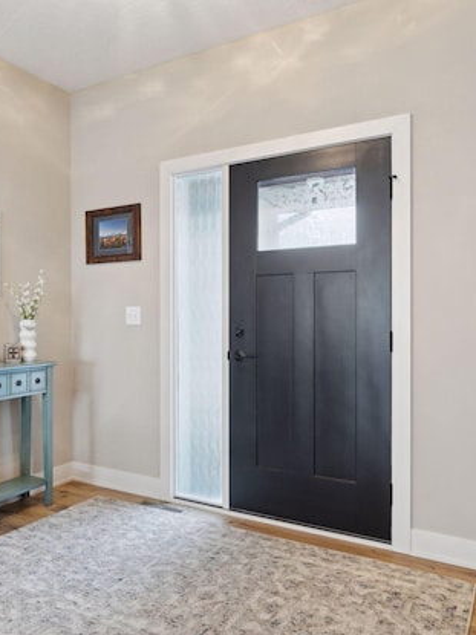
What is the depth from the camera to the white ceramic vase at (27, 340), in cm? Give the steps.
Edges: (27, 319), (28, 362)
Actual size parallel to the image plane ≈ 27.4 cm
Apparent size = √((28 − 27)² + (362 − 319)²) = 43 px
Focal length ≈ 520 px
Distance = focal length × actual size ÷ apparent size = 520 × 27.4 ÷ 43 = 331.3 cm
